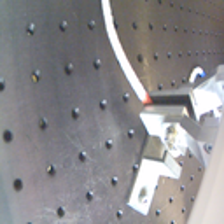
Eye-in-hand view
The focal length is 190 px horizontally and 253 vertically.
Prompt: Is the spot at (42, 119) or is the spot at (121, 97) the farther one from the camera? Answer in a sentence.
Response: Of the pair the spot at (42, 119) and the spot at (121, 97), the one farther out is the spot at (121, 97).

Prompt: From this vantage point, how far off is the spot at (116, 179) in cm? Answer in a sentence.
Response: The estimated depth of the spot at (116, 179) from the camera is 15.1 centimetres.

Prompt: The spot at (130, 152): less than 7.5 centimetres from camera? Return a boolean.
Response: False

